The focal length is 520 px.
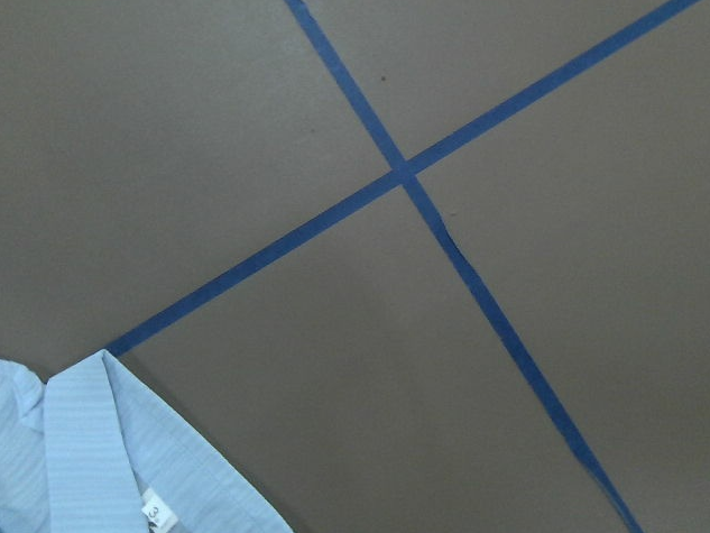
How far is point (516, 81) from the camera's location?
31.9cm

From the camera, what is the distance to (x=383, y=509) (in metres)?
0.29

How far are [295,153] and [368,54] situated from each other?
78 millimetres

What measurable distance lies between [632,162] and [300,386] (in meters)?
0.24

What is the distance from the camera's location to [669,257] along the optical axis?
11.99 inches

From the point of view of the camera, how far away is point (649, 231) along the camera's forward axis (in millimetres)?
306

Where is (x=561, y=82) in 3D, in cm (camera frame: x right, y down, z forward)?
(12.7, -11.3, 31.8)

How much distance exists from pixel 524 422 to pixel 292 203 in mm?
187

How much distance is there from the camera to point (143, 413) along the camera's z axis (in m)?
0.30

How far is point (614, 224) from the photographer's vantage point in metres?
0.31

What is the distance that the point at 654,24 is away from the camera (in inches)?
12.59

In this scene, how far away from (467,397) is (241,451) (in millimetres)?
134

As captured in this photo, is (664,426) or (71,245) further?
(71,245)

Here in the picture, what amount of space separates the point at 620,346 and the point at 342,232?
17.5cm

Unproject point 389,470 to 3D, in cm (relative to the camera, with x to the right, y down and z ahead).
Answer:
(2.0, 11.7, 29.7)

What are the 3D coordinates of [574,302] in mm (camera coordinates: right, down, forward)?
(129, 21, 304)

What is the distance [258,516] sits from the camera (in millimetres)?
297

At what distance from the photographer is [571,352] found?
30.1 cm

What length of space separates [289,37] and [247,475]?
267mm

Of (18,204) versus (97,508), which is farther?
(18,204)
